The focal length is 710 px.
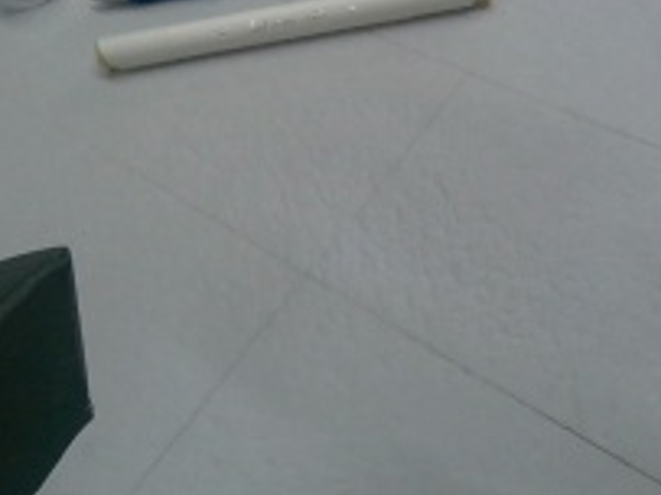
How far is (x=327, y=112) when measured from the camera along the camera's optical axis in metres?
0.240

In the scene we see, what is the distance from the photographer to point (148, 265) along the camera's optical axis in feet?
0.725

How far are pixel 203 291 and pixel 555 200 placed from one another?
0.353 feet

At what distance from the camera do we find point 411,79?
0.791 feet

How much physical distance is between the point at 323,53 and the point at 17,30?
0.131m

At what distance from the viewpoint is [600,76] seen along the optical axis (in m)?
0.228

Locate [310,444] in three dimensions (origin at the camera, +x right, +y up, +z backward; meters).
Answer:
(-0.005, -0.050, -0.184)

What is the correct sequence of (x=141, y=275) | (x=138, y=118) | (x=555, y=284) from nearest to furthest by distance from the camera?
(x=555, y=284) < (x=141, y=275) < (x=138, y=118)

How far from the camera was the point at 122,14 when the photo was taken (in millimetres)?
285

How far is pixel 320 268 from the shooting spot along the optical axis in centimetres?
21.0

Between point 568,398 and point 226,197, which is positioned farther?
point 226,197

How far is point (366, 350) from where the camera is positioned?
0.194 m

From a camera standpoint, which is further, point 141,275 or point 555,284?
point 141,275

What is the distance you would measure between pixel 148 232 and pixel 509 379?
12.0 centimetres

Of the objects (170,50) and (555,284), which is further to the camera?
(170,50)

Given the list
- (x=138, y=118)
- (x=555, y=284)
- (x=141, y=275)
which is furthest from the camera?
(x=138, y=118)

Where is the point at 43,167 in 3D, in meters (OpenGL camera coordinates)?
(-0.099, 0.028, -0.249)

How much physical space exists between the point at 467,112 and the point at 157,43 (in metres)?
0.115

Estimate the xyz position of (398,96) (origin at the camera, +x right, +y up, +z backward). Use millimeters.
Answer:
(23, 51, -238)

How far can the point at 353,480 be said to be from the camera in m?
0.177

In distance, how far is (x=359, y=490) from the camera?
0.175 meters

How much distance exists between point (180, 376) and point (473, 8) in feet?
0.537

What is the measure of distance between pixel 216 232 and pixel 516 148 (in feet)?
0.319
